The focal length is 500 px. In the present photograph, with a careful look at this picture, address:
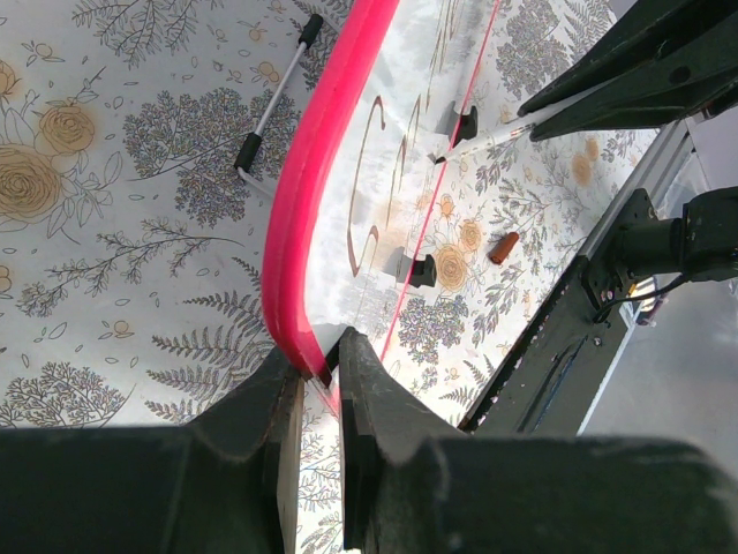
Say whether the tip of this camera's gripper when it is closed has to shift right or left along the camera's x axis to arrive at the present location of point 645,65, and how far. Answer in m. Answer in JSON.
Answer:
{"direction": "right", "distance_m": 0.146}

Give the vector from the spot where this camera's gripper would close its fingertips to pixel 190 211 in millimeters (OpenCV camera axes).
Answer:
(-99, -61, 154)

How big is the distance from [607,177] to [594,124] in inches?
14.93

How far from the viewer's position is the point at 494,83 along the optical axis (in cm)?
51.0

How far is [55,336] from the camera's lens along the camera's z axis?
251 mm

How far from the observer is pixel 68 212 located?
0.854 feet

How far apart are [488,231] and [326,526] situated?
29.5 centimetres

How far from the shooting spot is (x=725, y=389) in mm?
798

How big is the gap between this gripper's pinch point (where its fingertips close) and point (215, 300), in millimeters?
180

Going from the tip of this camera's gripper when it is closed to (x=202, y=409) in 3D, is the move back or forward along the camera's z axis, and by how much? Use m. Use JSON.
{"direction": "forward", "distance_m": 0.148}

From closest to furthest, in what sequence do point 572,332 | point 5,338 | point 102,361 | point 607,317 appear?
point 5,338, point 102,361, point 572,332, point 607,317

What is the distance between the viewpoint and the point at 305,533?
332 mm

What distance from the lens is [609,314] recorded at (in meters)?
0.594

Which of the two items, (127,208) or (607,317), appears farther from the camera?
(607,317)

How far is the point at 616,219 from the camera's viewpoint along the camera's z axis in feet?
2.053

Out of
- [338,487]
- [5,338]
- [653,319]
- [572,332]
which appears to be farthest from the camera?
[653,319]

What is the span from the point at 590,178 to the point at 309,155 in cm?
61.4

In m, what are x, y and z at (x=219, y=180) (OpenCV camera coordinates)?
(-0.097, -0.063, 0.316)

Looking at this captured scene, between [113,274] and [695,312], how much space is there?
78.8 cm

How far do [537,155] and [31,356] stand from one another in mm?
496

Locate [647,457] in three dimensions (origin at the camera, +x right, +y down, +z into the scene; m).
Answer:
(0.019, 0.012, 0.034)

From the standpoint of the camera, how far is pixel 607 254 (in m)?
0.595

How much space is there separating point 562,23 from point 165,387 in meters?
0.596

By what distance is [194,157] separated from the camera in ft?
1.009

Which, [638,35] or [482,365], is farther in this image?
[482,365]

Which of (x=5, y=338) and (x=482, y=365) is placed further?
(x=482, y=365)

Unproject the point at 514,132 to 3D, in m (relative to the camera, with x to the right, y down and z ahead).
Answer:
(0.084, -0.084, 0.294)
